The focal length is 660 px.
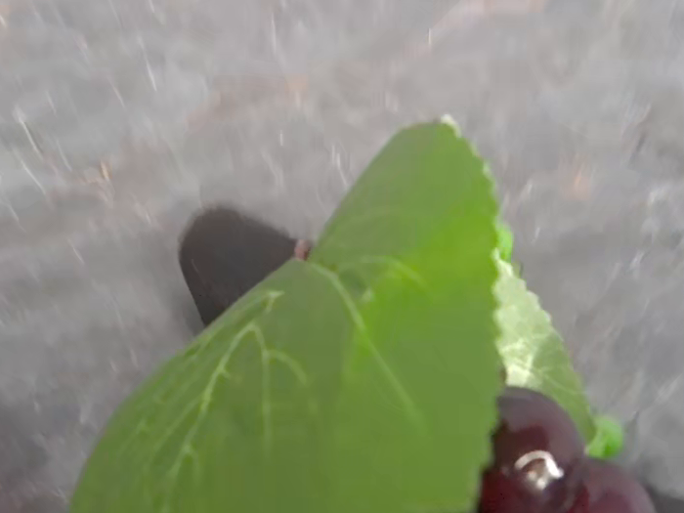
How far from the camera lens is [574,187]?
0.41 meters

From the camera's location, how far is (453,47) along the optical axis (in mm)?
446

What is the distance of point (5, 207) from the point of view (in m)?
0.32

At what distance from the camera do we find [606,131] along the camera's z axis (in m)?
0.44

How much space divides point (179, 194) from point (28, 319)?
0.09 metres

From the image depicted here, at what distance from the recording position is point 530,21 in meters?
0.48

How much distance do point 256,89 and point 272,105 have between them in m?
0.01

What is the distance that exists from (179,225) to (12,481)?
13.3cm

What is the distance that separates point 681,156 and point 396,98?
0.20 meters

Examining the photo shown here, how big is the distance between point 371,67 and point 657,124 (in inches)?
7.90

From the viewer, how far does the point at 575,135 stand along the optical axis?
1.406ft

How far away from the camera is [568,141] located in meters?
0.42

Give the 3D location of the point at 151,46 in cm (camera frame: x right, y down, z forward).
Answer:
(-10.9, -11.3, 39.0)

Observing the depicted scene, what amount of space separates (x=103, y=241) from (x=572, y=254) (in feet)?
0.84

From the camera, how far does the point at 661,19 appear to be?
1.684 feet

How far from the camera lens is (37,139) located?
34.3 centimetres

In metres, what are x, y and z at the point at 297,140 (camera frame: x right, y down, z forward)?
(-0.024, -0.061, 0.379)

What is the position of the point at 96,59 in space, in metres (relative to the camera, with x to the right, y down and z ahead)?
(-0.137, -0.102, 0.377)
